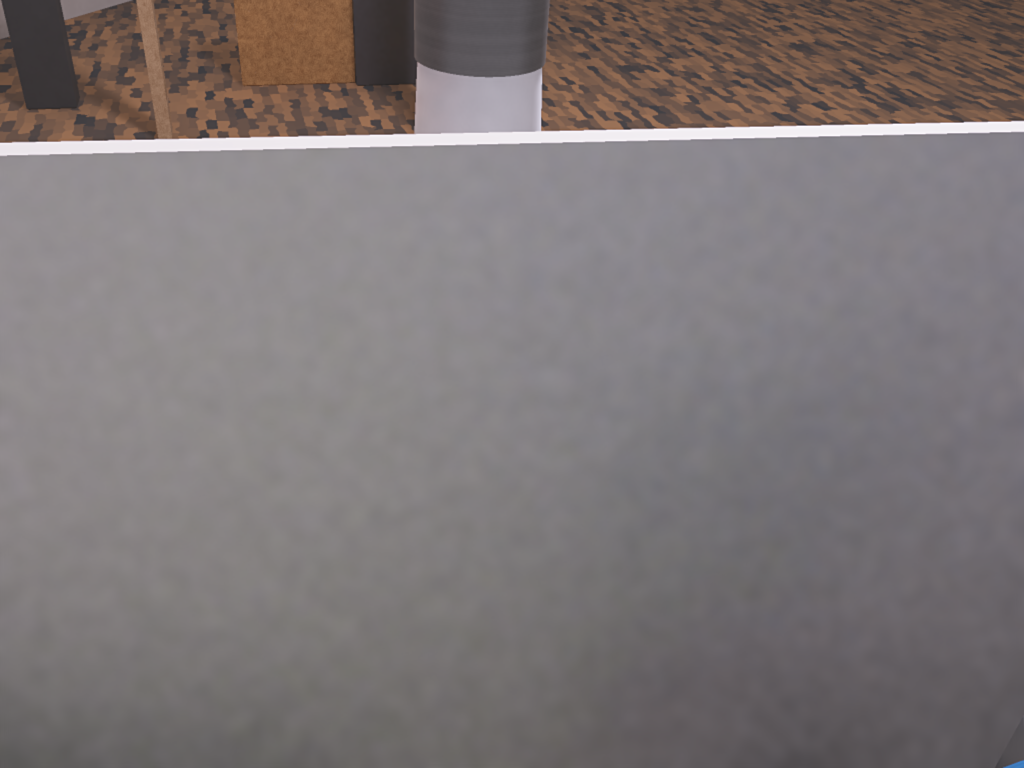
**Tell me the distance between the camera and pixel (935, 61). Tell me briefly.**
Estimated at 3486 millimeters.

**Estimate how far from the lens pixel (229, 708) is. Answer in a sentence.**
Its depth is about 217 millimeters.

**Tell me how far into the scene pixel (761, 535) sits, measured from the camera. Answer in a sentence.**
It's about 222 millimeters away.

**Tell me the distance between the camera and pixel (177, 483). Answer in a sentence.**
Pixel (177, 483) sits about 180 millimeters away.

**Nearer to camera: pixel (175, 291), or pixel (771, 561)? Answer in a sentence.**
Pretty sure it's pixel (175, 291).

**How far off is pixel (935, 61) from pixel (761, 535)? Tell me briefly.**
Somewhere around 3789 millimeters.

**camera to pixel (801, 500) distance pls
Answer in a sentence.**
Its depth is about 218 millimeters.

